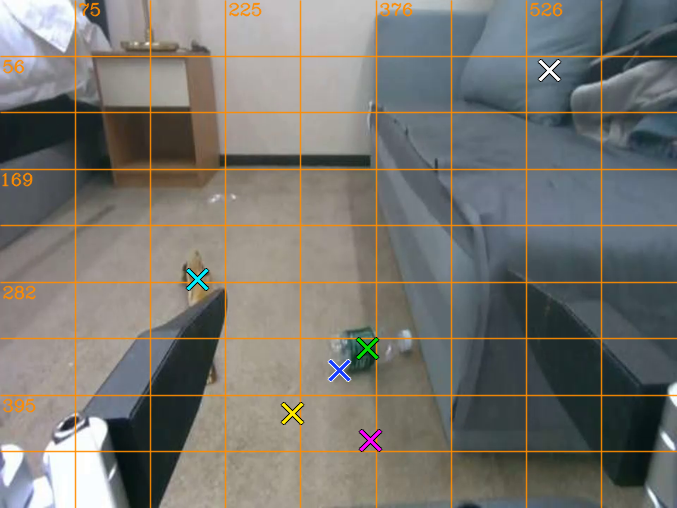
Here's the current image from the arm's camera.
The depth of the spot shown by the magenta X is 574 millimeters.
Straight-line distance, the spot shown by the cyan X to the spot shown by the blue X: 414 millimeters.
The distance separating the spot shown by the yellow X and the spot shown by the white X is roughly 1035 millimeters.
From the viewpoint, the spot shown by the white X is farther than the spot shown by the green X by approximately 358 millimeters.
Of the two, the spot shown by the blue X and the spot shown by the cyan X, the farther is the spot shown by the cyan X.
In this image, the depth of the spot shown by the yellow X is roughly 613 millimeters.
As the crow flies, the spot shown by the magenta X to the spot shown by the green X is 137 millimeters.
